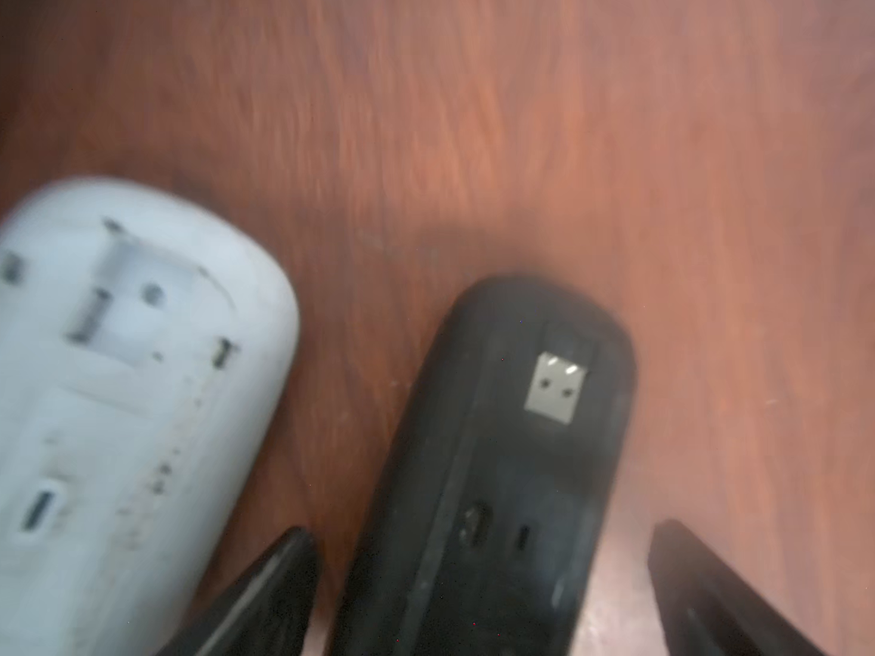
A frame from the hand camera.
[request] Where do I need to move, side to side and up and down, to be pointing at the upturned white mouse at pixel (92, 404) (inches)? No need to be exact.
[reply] Left by 3 inches, up by 2 inches.
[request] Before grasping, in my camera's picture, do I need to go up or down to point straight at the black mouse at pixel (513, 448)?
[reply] Up.
